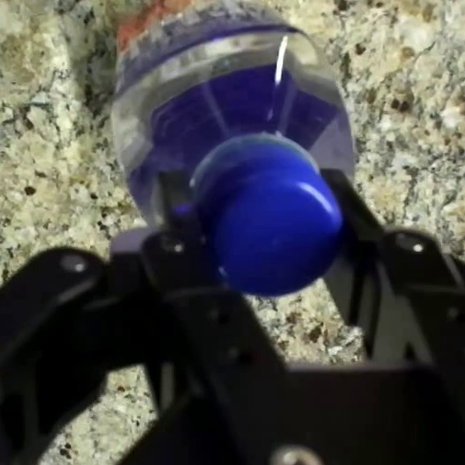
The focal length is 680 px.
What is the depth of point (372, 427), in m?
0.086
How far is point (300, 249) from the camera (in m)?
0.142
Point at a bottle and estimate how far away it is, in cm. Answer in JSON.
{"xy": [229, 111], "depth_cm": 17.6}
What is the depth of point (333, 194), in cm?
15.2
